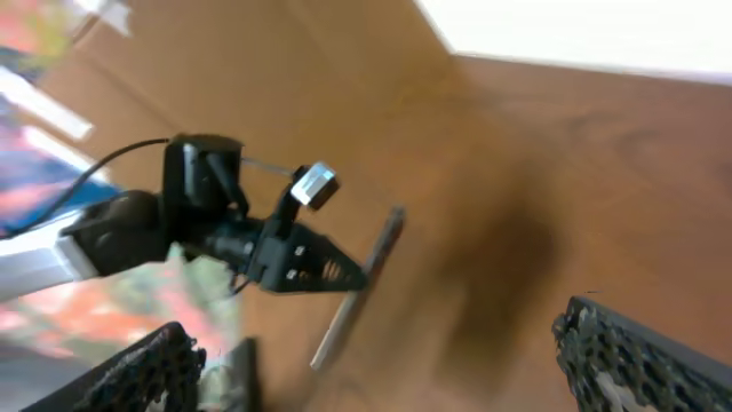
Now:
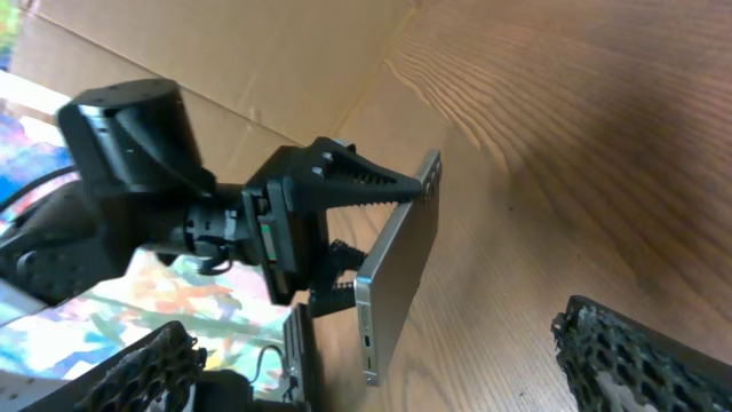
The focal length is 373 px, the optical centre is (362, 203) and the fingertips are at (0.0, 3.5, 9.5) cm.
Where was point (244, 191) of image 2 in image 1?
[266, 223]
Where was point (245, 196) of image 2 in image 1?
[265, 226]
